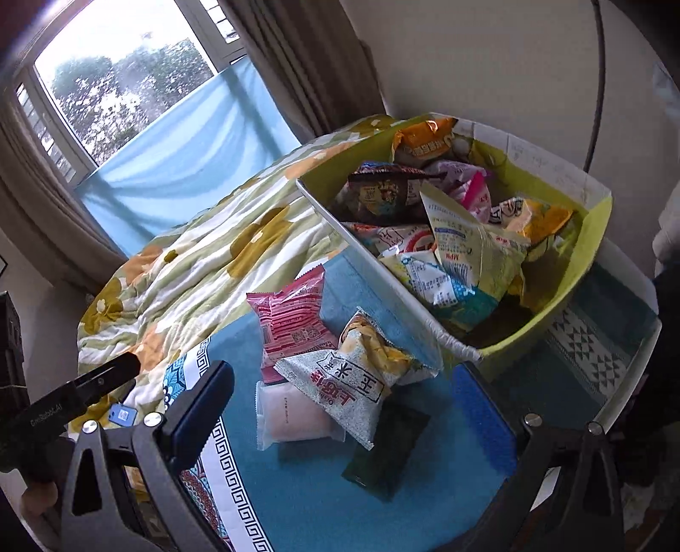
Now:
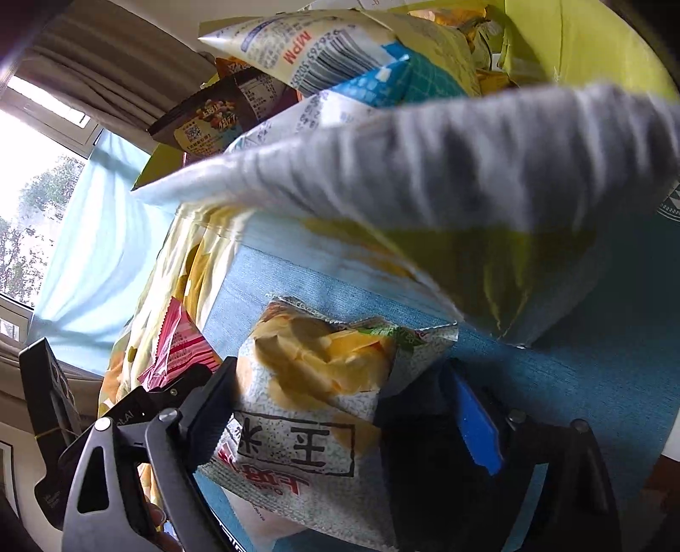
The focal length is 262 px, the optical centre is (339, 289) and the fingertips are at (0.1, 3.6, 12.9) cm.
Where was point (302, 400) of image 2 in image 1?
[370, 366]
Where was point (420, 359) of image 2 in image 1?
[419, 379]
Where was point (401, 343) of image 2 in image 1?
[413, 365]
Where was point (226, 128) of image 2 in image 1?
[388, 202]
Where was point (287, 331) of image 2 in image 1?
[374, 336]
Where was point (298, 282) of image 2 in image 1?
[372, 306]
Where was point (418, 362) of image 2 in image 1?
[418, 379]
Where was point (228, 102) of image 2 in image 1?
[397, 187]
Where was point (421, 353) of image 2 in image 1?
[419, 373]
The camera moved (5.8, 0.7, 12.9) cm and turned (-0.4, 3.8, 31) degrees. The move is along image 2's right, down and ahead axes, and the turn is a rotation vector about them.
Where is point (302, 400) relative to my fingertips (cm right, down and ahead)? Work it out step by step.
Same point in image 1: (370, 366)
Lens distortion: too large to triangulate
Estimated depth: about 9.0 cm
Right of the camera: about -1.4 cm
Down from the camera: about 4.1 cm
Offset = (right, down, depth) - fingertips = (-1.4, 4.1, 9.0) - (0.1, 3.6, 12.9) = (-1.5, 0.5, -3.9) cm
Is that point where the fingertips would close? maybe
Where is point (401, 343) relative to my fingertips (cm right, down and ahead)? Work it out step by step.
Same point in image 1: (413, 365)
Lens distortion: too large to triangulate
Estimated depth: about 11.0 cm
Right of the camera = (x - centre x) * depth / focal length = (401 - 339) * 11.0 / 262 = 2.6 cm
Down from the camera = (y - centre y) * depth / focal length = (343 - 289) * 11.0 / 262 = 2.3 cm
Offset = (right, down, depth) - fingertips = (2.6, 2.3, 11.0) - (0.1, 3.6, 12.9) = (2.5, -1.3, -1.9) cm
Is that point where the fingertips would close? maybe
